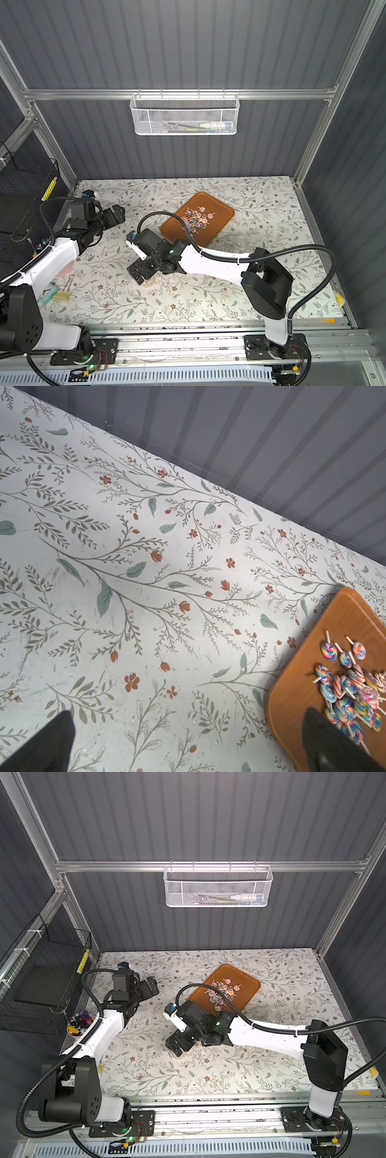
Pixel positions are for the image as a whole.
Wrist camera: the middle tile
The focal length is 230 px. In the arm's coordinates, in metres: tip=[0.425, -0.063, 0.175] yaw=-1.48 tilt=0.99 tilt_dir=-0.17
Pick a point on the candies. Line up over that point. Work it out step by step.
Candies: at (351, 690)
Going straight down, the gripper lands at: (125, 717)
Gap right in the picture ≈ 0.307 m
Gap up in the picture ≈ 0.030 m
Picture right, in the arm's axes = (cos(yaw), sin(yaw)) = (cos(-1.48), sin(-1.48)) = (0.091, -0.996)
Picture up, in the arm's axes = (-sin(yaw), cos(yaw)) = (0.996, 0.091)
Move = gap right · picture right + gap up · picture up = 0.307 · (0.091, -0.996) + 0.030 · (0.996, 0.091) = (0.058, -0.303) m
Target = tip + move = (0.425, -0.063) + (0.058, -0.303) = (0.483, -0.366) m
Length of the move = √(0.058² + (-0.303)²) = 0.309 m
Lined up already (within 0.02 m)? 0.309 ≥ 0.02, so no
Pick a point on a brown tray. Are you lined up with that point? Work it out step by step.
Brown tray: at (355, 612)
Going straight down, the gripper lands at: (125, 717)
Gap right in the picture ≈ 0.386 m
Gap up in the picture ≈ 0.155 m
Picture right, in the arm's axes = (cos(yaw), sin(yaw)) = (cos(-1.48), sin(-1.48)) = (0.091, -0.996)
Picture up, in the arm's axes = (-sin(yaw), cos(yaw)) = (0.996, 0.091)
Move = gap right · picture right + gap up · picture up = 0.386 · (0.091, -0.996) + 0.155 · (0.996, 0.091) = (0.190, -0.370) m
Target = tip + move = (0.425, -0.063) + (0.190, -0.370) = (0.615, -0.433) m
Length of the move = √(0.190² + (-0.370)²) = 0.416 m
Lined up (within 0.02 m)? 0.416 ≥ 0.02, so no
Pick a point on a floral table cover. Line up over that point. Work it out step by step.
Floral table cover: at (71, 545)
Going straight down, the gripper lands at: (125, 717)
Gap right in the picture ≈ -0.084 m
Gap up in the picture ≈ 0.169 m
Picture right, in the arm's axes = (cos(yaw), sin(yaw)) = (cos(-1.48), sin(-1.48)) = (0.091, -0.996)
Picture up, in the arm's axes = (-sin(yaw), cos(yaw)) = (0.996, 0.091)
Move = gap right · picture right + gap up · picture up = -0.084 · (0.091, -0.996) + 0.169 · (0.996, 0.091) = (0.161, 0.099) m
Target = tip + move = (0.425, -0.063) + (0.161, 0.099) = (0.586, 0.036) m
Length of the move = √(0.161² + 0.099²) = 0.189 m
Lined up already (within 0.02 m)? 0.189 ≥ 0.02, so no
